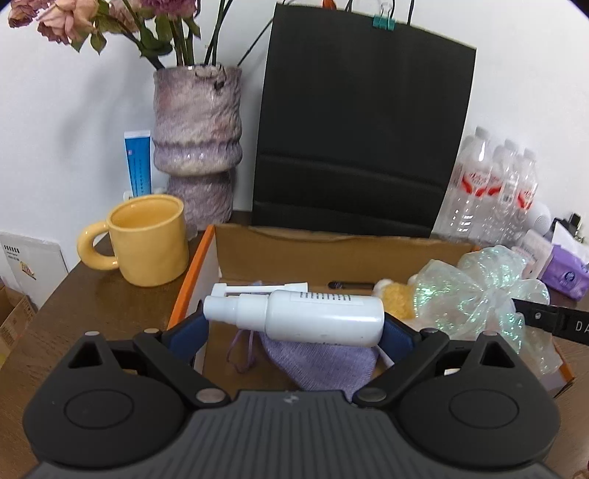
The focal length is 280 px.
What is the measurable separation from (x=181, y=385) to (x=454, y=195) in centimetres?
50.3

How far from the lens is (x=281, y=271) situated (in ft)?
1.01

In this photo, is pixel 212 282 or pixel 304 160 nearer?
pixel 212 282

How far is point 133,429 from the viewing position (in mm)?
41

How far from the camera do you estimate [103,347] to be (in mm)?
73

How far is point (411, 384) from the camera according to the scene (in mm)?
64

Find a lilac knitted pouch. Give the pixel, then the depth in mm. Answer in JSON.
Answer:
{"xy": [324, 365], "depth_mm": 210}

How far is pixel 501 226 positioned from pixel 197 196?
1.845 ft

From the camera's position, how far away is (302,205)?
0.35 meters

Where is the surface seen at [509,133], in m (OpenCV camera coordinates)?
(0.427, -0.224, 0.379)

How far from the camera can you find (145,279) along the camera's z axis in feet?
0.93

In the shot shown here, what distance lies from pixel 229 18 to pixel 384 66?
264 millimetres

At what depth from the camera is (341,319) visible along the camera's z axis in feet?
0.42

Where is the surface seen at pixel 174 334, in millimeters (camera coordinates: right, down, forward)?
(-51, 37, 107)

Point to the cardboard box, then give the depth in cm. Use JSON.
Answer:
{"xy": [331, 247], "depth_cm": 29.3}

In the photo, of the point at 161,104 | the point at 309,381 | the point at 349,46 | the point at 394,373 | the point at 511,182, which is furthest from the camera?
the point at 511,182

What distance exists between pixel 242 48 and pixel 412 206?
1.149 ft

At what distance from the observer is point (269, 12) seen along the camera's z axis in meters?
0.31

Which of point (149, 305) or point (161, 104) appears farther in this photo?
point (161, 104)
